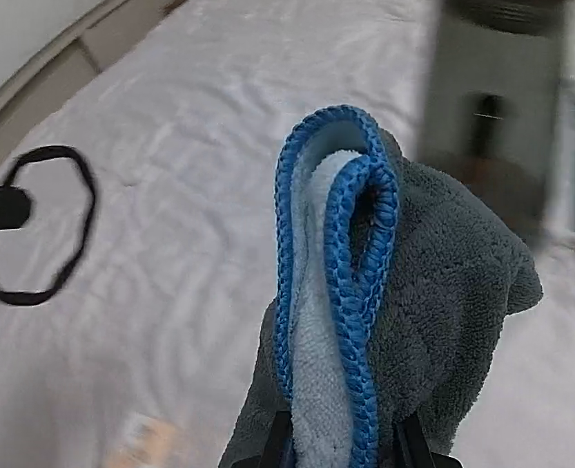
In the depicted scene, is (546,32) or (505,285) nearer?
(505,285)

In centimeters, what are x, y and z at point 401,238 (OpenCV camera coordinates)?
(3.0, 0.1, 11.0)

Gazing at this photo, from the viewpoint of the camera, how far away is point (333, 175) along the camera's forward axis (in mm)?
104

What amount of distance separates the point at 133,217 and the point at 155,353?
0.196 meters

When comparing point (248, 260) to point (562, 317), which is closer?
point (562, 317)

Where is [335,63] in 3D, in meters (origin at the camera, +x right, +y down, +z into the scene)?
(0.063, -0.250, 0.592)

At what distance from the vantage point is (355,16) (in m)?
0.703

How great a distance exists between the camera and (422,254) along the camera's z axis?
10.9 centimetres

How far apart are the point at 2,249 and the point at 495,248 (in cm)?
70.4

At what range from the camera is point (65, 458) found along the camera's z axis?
0.333m

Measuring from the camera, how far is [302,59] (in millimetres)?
629

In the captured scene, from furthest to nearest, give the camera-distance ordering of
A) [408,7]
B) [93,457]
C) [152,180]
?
[408,7] > [152,180] > [93,457]

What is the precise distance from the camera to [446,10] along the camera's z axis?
0.685 ft

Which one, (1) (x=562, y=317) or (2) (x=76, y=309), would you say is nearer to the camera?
(1) (x=562, y=317)

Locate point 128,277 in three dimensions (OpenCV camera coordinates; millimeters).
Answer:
(-172, 41, 441)

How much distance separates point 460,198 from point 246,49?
69.0cm

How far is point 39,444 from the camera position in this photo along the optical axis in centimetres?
35.2

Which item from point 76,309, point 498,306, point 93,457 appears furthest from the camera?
point 76,309

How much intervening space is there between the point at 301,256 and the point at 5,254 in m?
0.647

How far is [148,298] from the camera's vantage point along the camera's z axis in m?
0.413

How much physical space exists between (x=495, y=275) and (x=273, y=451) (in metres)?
0.079

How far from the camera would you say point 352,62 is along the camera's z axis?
0.583 metres

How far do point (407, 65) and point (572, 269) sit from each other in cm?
36.4
